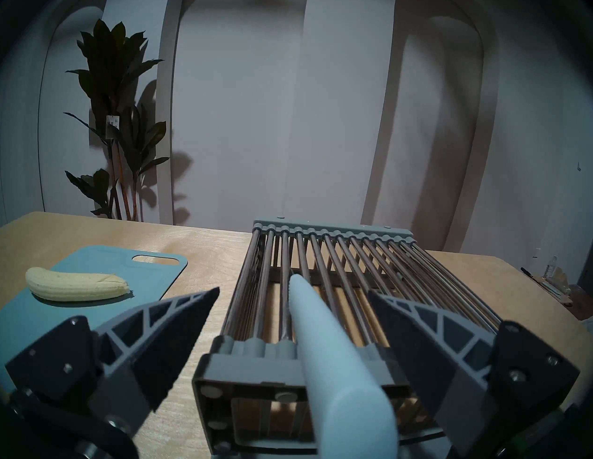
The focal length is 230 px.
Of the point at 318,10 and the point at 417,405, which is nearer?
the point at 417,405

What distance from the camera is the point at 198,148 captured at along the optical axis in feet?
4.795

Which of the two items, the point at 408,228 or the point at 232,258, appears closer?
the point at 232,258

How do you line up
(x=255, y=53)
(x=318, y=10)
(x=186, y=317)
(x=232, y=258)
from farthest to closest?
(x=255, y=53), (x=318, y=10), (x=232, y=258), (x=186, y=317)

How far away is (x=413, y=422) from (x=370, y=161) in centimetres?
136.2

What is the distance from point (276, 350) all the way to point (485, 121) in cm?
194.3

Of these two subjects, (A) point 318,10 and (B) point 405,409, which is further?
(A) point 318,10

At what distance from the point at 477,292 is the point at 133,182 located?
1.655 metres

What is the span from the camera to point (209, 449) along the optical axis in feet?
0.370

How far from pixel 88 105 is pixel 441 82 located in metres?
2.443

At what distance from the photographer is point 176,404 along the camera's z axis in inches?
5.71

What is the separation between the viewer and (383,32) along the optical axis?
109.6cm

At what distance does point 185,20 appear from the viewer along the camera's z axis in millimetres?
1174

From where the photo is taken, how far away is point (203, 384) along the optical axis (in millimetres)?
91

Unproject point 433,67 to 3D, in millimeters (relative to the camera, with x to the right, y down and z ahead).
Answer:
(910, -1075, 1319)

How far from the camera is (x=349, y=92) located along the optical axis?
1.209 meters

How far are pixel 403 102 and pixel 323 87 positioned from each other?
0.588 metres

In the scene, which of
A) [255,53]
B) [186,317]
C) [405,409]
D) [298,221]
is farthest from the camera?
[255,53]

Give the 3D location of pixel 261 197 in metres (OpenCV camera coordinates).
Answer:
(-0.242, -0.222, 1.582)

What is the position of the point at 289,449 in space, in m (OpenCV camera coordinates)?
(-0.004, 0.144, 0.127)

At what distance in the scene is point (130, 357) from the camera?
0.189 feet

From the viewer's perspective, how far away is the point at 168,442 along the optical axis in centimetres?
11.7

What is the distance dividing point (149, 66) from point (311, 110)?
0.867 m
